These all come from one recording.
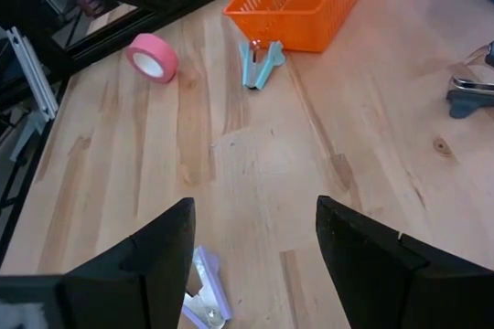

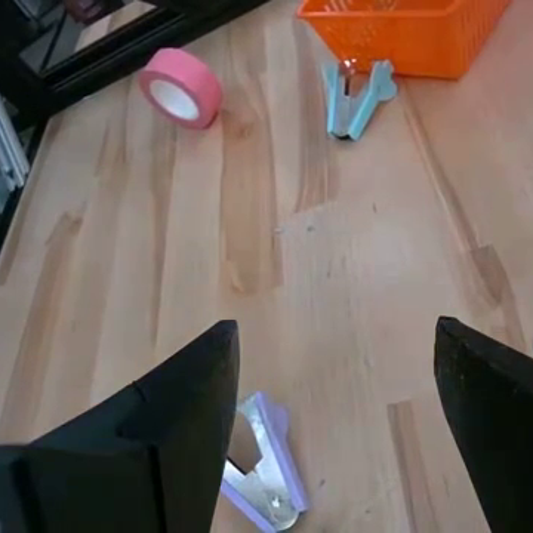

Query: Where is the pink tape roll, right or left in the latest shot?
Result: left
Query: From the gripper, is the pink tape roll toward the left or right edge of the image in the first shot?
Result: left
